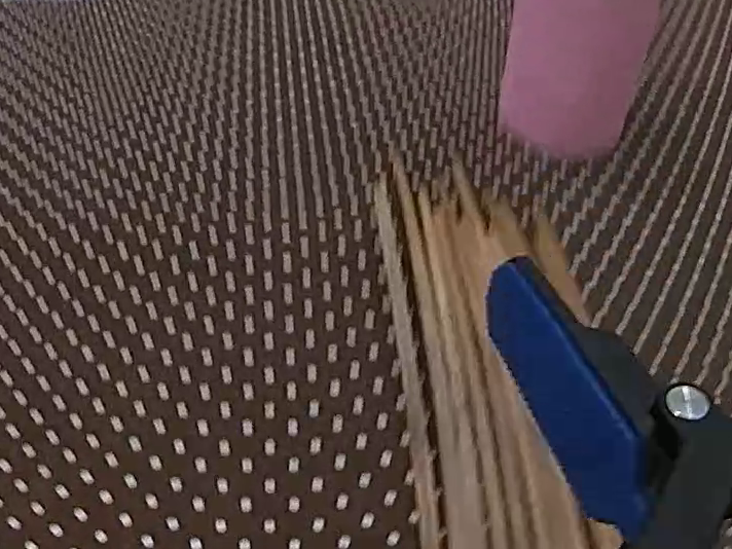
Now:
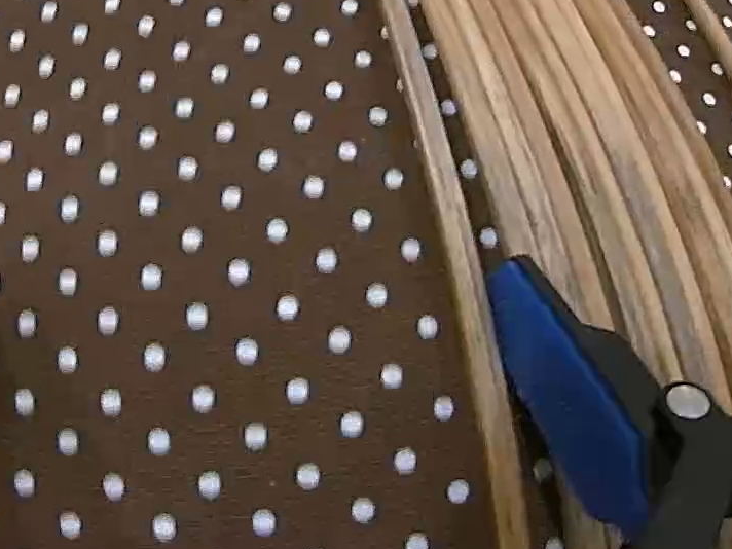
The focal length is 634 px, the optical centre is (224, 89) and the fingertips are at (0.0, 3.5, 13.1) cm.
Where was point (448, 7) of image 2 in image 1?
[430, 280]
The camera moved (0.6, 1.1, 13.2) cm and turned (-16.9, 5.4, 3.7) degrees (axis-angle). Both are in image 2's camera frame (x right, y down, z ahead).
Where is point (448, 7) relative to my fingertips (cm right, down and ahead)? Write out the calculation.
In image 1: (430, 280)
Lens distortion: too large to triangulate
Estimated depth ~ 15.1 cm
Right of the camera ~ 5.6 cm
Down from the camera ~ -2.0 cm
From the fingertips = (right, down, depth) - fingertips = (5.6, -2.0, 15.1) - (0.0, 3.5, 13.1) = (5.6, -5.5, 2.0) cm
Between the fingers? no
